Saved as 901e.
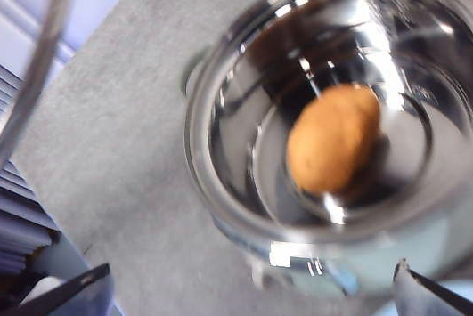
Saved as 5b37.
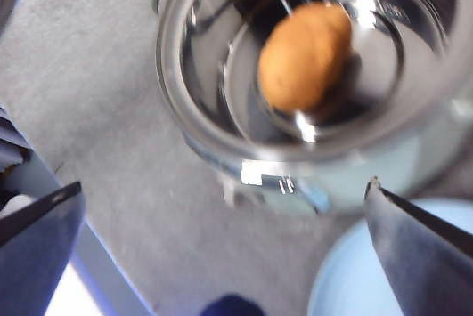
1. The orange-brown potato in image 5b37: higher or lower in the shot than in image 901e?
Higher
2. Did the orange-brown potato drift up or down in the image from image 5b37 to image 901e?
Down
